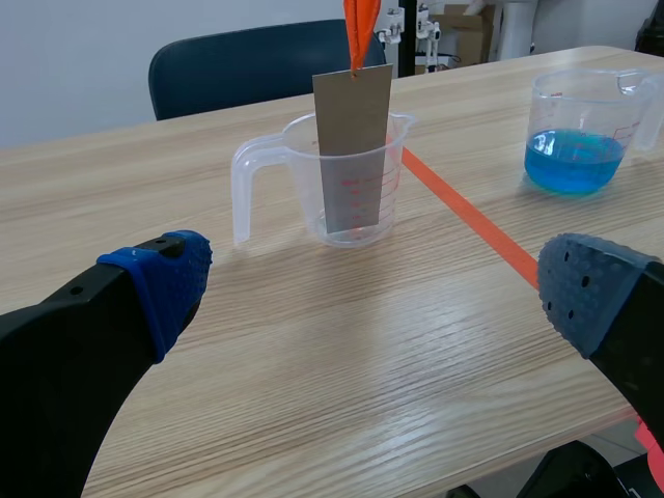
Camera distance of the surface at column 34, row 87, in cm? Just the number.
108.4

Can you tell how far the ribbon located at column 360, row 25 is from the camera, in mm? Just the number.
193

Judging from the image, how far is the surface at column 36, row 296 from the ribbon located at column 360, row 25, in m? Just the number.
0.301

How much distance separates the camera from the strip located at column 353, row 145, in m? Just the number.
0.258

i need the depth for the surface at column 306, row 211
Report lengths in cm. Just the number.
31.1

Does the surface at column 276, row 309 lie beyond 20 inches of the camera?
Nope.

